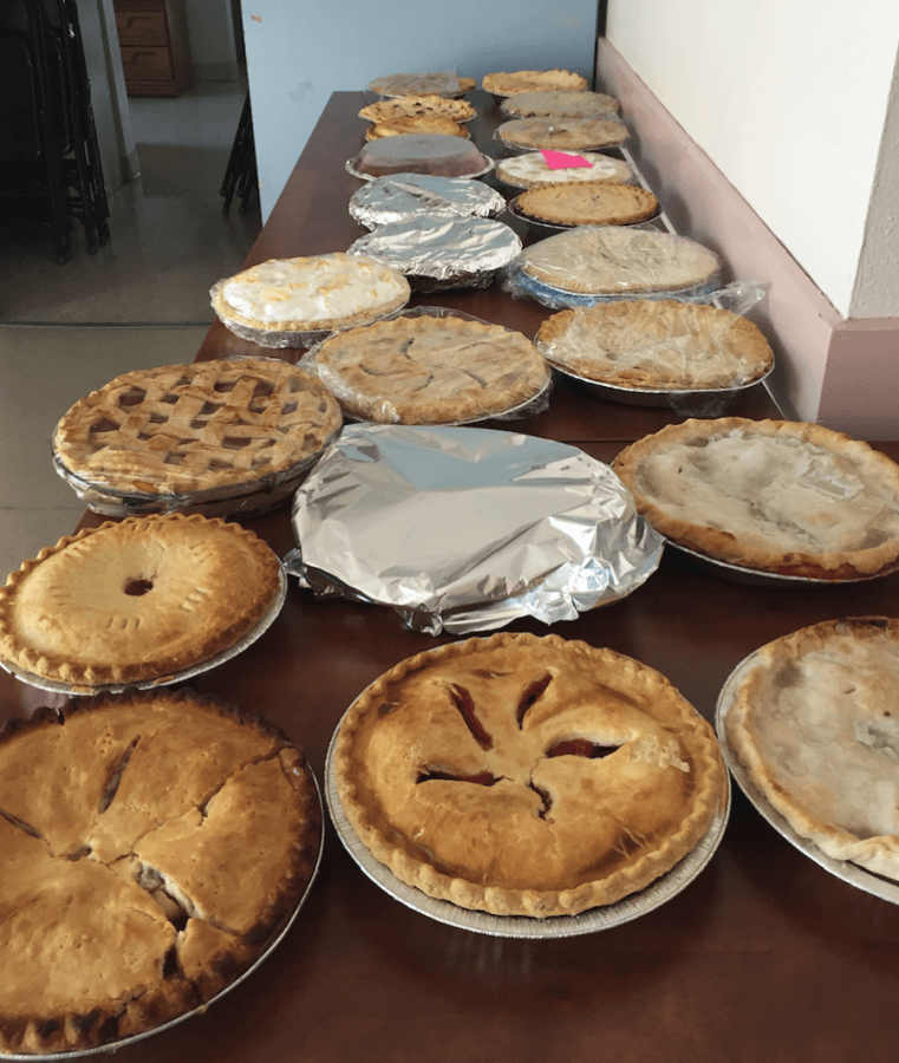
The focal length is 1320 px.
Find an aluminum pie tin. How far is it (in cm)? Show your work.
Pixel: (523, 924)
Endpoints: (357, 863), (676, 895)
Apparent span = sqrt((676 - 357)^2 + (895 - 863)^2) = 321 px
Actual span: about 18.5 cm
Distance = focal length * actual span / apparent span = 1320 * 18.5 / 321 = 76.1 cm
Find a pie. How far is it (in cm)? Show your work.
Pixel: (526, 774)
Endpoints: (334, 763), (724, 784)
Apparent span = sqrt((724 - 334)^2 + (784 - 763)^2) = 391 px
Actual span: about 24.8 cm
Distance = focal length * actual span / apparent span = 1320 * 24.8 / 391 = 83.7 cm
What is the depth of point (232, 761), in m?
0.84
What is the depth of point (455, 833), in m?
0.80
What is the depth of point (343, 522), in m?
1.04
